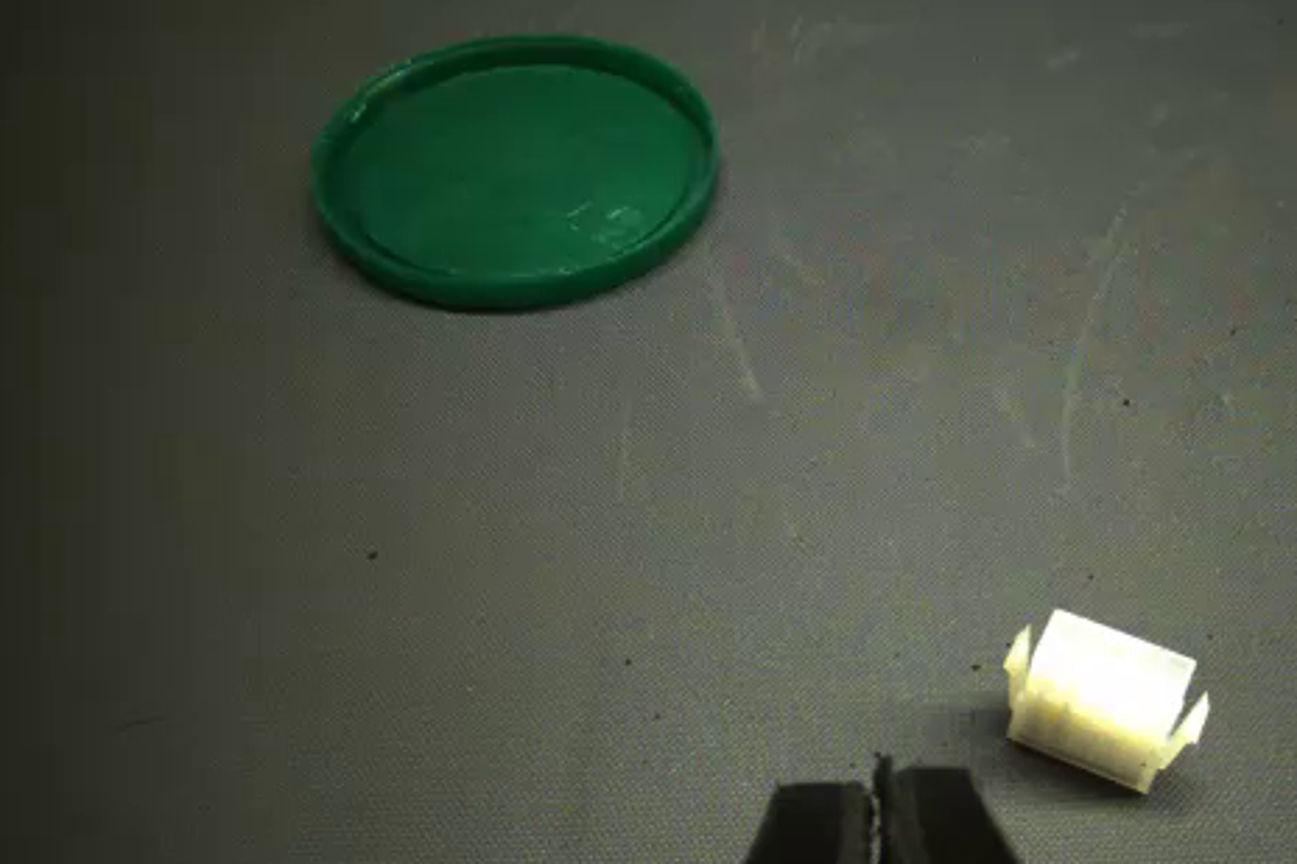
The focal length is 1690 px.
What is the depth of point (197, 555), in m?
0.276
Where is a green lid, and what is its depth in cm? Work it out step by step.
Position in the image: (515, 171)
Endpoints: (311, 173), (716, 173)
Apparent size = 716 − 311 = 405 px
True size ≈ 7.6 cm
Depth = focal length × true size / apparent size = 1690 × 7.6 / 405 = 31.7 cm
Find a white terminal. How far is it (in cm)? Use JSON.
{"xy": [1105, 700], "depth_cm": 23.5}
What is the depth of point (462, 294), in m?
0.307
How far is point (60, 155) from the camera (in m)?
0.330
